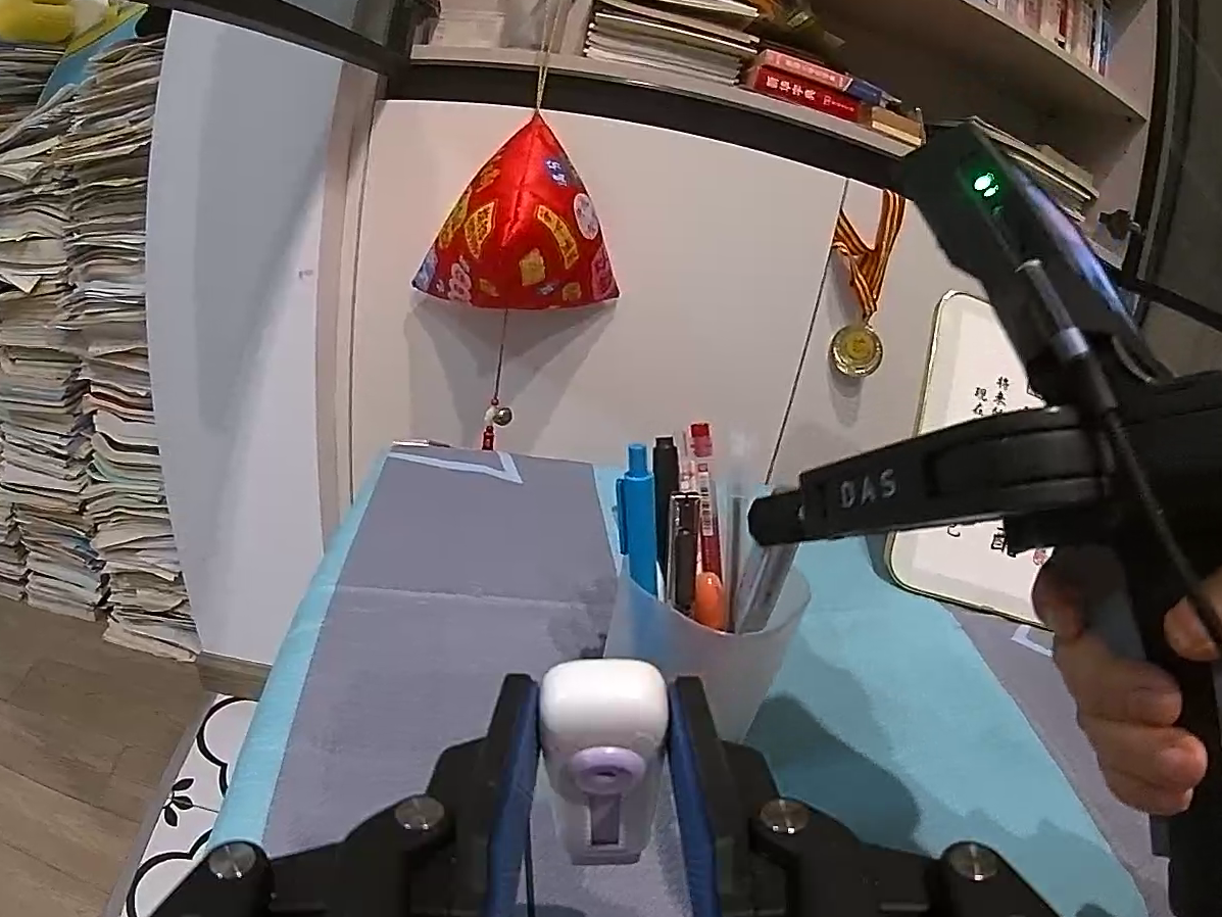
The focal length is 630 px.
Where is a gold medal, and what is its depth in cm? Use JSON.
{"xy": [853, 351], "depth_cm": 67.9}
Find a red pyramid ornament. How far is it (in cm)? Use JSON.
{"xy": [519, 241], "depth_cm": 46.0}
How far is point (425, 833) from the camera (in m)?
0.07
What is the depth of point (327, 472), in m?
0.68
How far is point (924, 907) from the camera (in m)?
0.06
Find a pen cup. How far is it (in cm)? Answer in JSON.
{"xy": [735, 670], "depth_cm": 21.9}
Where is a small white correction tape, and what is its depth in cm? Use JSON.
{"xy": [604, 711], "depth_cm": 11.0}
